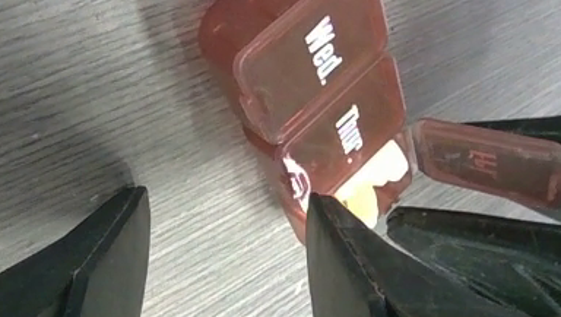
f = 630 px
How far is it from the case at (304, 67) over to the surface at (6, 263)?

7.7 cm

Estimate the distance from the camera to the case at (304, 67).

13.3 cm

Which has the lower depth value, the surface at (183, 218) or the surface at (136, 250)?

The surface at (136, 250)

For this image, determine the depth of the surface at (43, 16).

11.2 cm

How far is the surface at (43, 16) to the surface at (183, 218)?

6.9 cm

